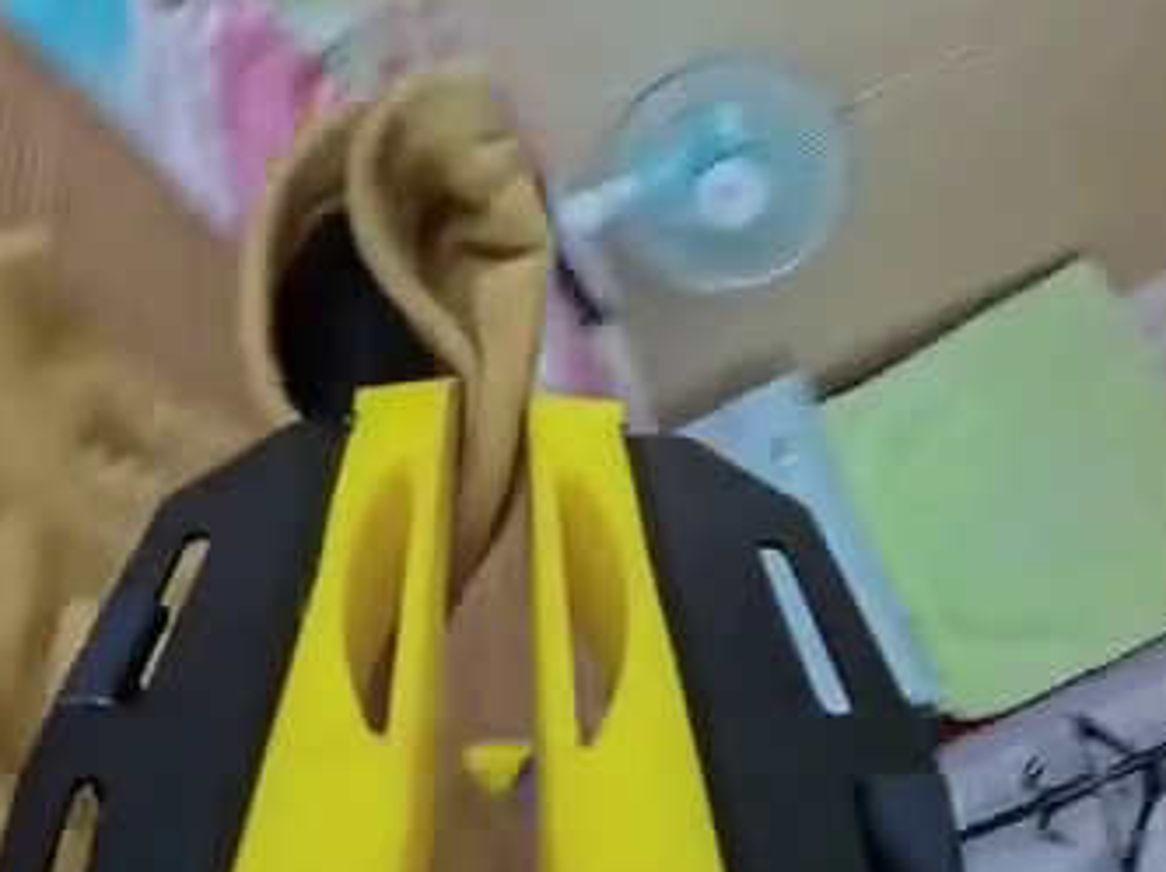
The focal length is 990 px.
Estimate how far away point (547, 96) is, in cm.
172.4
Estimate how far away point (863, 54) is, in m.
1.795
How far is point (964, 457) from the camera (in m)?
2.487
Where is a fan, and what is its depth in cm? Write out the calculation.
Location: (730, 166)
Edges: (655, 278), (793, 71)
Size in the image = √((793 - 655)² + (278 - 71)²) = 249 px
Real size ≈ 40.3 cm
Distance from the camera = focal length · real size / size in the image = 990 · 40.3 / 249 = 160.2 cm
